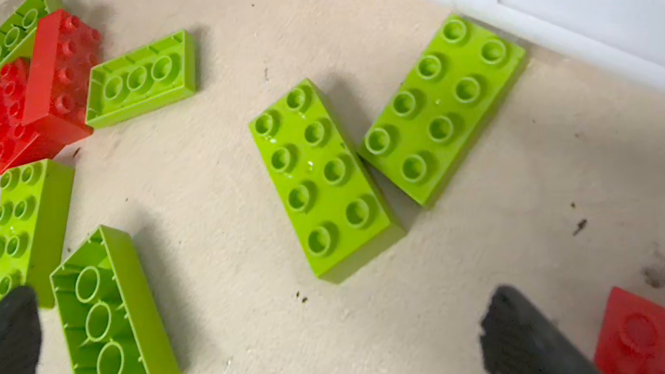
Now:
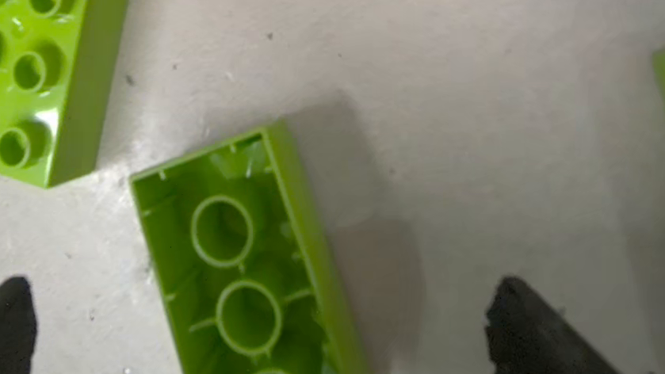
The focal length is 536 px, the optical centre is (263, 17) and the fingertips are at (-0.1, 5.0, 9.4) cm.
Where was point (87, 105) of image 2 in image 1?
[42, 259]
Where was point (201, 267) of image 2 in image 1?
[80, 306]
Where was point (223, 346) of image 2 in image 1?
[87, 340]
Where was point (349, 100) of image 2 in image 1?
[159, 215]
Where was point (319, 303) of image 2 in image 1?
[126, 305]
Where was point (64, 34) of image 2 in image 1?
[29, 225]
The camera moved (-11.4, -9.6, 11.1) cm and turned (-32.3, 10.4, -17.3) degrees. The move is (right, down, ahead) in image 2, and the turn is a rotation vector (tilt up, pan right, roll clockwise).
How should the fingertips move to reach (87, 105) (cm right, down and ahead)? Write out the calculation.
In image 1: (42, 259)
Lens distortion: small, but non-square pixels can throw off triangulation
Estimated depth ≈ 12.9 cm
Right of the camera = (x - centre x) × depth / focal length = (87 - 263) × 12.9 / 536 = -4.2 cm
Down from the camera = (y - centre y) × depth / focal length = (105 - 17) × 12.9 / 536 = 2.1 cm
Offset = (right, down, depth) - fingertips = (-4.2, 2.1, 12.9) - (-0.1, 5.0, 9.4) = (-4.1, -2.9, 3.5) cm
Would the fingertips close on that exact spot? no
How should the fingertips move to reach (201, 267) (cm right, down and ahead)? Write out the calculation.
In image 1: (80, 306)
Lens distortion: small
Corrected for the turn = (80, 306) rotated by (32.3, -10.4, 17.3) degrees = (-46, -86)
Parallax in y = -86 - 267 = -353 px
Pixels from centre = -86 - 17 = -103 px
Depth = (focal length × move down - pixels from centre × move ahead) / parallax = (536 × (-9.6) - (-103) × 11.1) / (-353) = (-5145.6 - (-1143.3)) / (-353) = -4002.3 / (-353) = 11.3 cm
Right of the camera ≈ -1.3 cm
Down from the camera ≈ 5.0 cm
Offset = (right, down, depth) - fingertips = (-1.3, 5.0, 11.3) - (-0.1, 5.0, 9.4) = (-1.2, 0.0, 1.9) cm
Would the fingertips close on that exact spot? no
